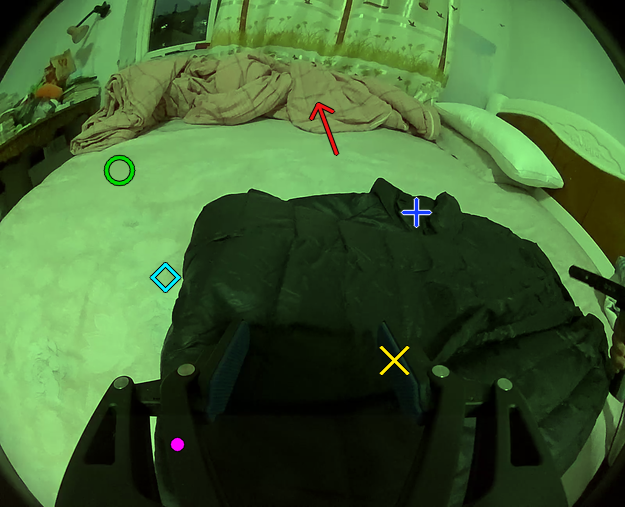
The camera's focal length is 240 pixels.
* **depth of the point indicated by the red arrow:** 0.753 m
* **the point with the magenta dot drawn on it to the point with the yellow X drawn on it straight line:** 0.084 m
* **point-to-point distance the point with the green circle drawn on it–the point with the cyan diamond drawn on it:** 0.401 m
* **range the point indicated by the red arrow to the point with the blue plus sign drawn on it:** 0.658 m
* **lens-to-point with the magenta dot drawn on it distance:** 0.040 m
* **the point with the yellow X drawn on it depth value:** 0.089 m
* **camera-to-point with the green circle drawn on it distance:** 0.382 m
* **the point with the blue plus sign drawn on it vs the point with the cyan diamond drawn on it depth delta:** 0.142 m
